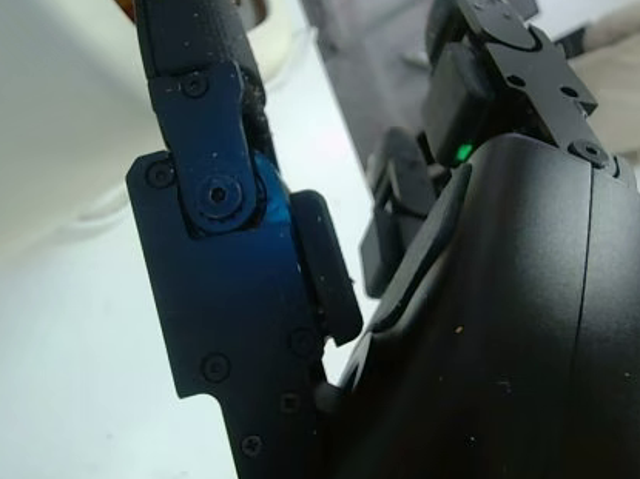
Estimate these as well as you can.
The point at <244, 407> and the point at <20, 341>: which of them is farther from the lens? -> the point at <20, 341>
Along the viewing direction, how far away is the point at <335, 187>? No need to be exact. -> 51 cm
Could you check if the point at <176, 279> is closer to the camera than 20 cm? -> yes
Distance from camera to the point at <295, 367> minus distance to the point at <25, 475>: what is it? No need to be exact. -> -15 cm
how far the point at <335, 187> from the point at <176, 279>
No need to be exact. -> 44 cm
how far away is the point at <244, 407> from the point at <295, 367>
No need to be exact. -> 1 cm
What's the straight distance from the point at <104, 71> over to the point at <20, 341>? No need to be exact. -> 16 cm
